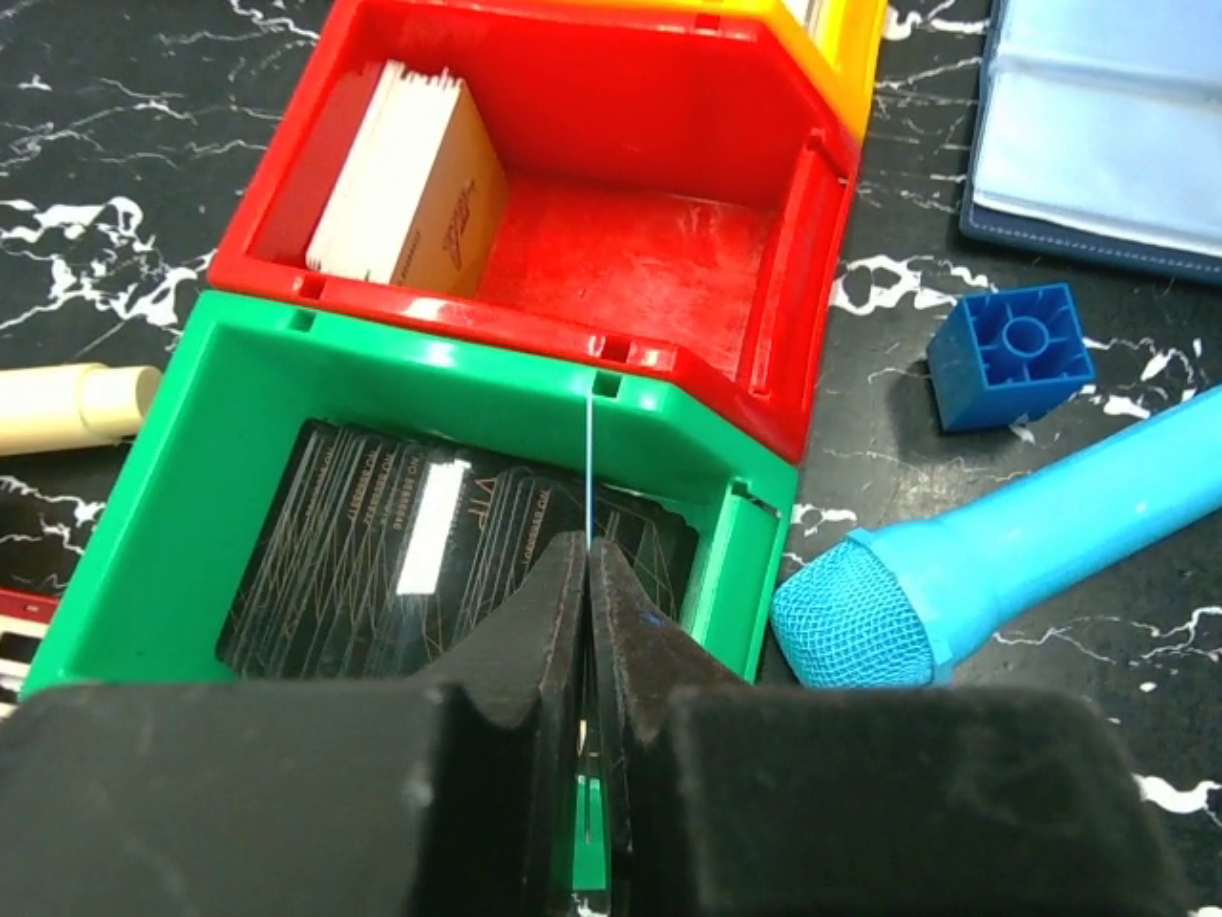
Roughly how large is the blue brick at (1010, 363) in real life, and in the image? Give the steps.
Actual size ≈ 4.2 cm
Edge pixels: (996, 293), (1021, 419)
Size in the image = sqrt((1021 - 996)^2 + (419 - 293)^2) = 128 px
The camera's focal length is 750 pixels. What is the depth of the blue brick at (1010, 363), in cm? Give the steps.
Depth = focal length * actual size / size in the image = 750 * 4.2 / 128 = 24.6 cm
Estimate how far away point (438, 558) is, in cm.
24.6
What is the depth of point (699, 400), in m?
0.200
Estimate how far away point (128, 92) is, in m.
0.345
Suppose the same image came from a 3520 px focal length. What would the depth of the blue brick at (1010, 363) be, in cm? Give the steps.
Depth = focal length * actual size / size in the image = 3520 * 4.2 / 128 = 115.5 cm
